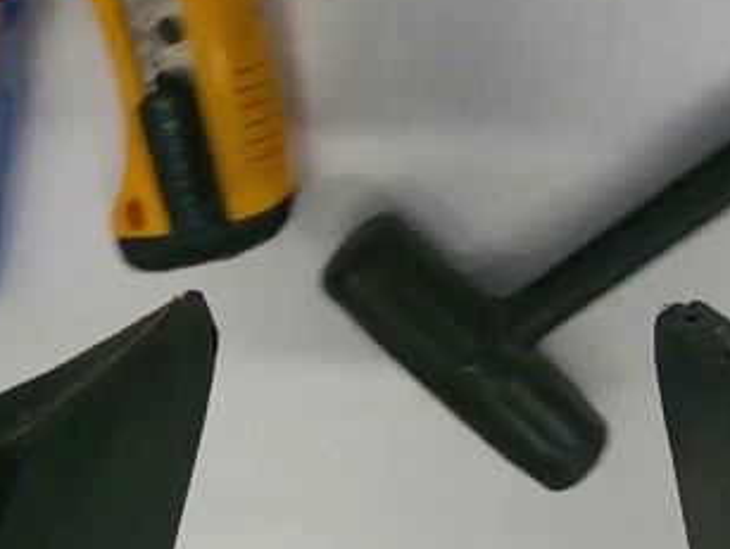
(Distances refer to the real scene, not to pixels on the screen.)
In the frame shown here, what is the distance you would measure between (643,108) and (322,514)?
0.140 meters

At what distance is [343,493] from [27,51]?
0.132m

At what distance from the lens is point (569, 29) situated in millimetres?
173

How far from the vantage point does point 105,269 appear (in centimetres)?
22.2

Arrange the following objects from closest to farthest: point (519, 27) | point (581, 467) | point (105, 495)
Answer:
point (105, 495)
point (519, 27)
point (581, 467)

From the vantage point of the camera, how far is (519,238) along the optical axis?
200 mm

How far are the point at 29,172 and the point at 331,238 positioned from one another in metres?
0.067

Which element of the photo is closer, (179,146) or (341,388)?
(179,146)

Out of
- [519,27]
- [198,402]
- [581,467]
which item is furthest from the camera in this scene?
[581,467]

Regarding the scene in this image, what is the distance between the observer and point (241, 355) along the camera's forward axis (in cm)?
23.0

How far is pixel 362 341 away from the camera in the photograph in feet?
0.727

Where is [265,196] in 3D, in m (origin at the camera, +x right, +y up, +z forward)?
(-0.019, 0.016, 0.186)

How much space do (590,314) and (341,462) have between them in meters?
0.078

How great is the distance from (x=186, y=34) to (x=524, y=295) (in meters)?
0.084

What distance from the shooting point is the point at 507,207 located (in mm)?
196

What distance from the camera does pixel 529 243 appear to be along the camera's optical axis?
20.0cm

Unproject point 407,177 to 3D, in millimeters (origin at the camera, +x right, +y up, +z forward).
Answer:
(9, 21, 196)

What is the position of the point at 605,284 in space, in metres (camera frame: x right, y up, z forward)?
(0.049, -0.002, 0.186)

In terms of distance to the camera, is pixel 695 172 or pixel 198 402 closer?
pixel 198 402

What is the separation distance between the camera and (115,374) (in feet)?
0.374

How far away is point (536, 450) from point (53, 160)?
4.81 inches

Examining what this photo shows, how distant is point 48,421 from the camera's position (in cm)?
9.9

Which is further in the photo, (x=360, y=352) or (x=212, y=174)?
(x=360, y=352)
